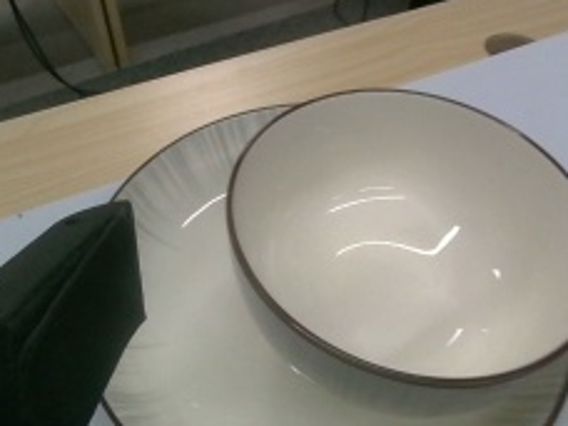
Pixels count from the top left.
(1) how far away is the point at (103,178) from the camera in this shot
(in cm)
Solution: About 30.3cm.
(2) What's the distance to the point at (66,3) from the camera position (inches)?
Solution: About 61.2in.
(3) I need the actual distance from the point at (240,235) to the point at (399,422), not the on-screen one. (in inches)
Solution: About 3.5in.
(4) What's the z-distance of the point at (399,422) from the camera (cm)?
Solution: About 18.9cm.
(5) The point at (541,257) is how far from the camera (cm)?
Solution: About 17.8cm.
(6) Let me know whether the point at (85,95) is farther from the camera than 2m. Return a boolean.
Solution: False
